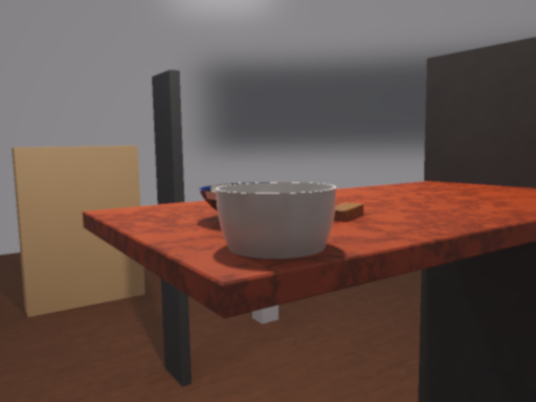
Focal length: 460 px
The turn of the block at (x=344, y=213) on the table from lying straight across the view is 60°.
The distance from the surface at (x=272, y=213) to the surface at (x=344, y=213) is 23.5 cm.
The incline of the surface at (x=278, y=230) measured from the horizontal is 79°.
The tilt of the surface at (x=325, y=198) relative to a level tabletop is 89°.
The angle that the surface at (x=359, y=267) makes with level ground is 90°.
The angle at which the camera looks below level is 7°.
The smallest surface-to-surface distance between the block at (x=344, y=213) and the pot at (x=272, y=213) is 11.8 cm.
